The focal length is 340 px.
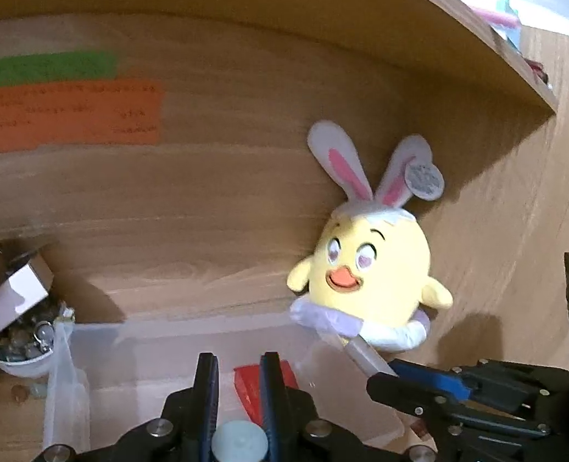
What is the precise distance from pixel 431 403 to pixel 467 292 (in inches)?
10.23

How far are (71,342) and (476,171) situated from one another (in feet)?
1.509

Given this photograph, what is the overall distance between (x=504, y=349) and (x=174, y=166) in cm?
41.7

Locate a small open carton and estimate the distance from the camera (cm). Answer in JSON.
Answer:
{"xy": [13, 292], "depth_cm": 21.6}

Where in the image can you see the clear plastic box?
[65, 390]

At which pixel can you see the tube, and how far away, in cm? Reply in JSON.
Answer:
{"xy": [364, 355], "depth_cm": 19.5}

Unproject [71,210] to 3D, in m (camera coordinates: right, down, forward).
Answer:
(-0.209, -0.027, 0.287)

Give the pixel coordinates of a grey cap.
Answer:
(239,454)

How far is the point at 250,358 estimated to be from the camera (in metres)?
0.333

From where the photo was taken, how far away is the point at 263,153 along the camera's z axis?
373mm

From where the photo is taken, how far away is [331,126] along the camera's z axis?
37.5 centimetres

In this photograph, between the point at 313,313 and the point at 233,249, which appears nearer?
the point at 313,313

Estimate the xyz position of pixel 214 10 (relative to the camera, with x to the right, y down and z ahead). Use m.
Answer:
(-0.052, -0.193, 0.243)

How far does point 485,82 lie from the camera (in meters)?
0.283

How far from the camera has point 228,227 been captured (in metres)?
0.390

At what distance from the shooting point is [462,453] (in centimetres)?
10.8

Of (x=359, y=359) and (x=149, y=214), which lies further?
(x=149, y=214)

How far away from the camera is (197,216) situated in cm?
36.5

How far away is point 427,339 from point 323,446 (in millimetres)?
405

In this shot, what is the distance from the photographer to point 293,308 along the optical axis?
408mm

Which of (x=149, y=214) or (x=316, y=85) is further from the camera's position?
(x=316, y=85)
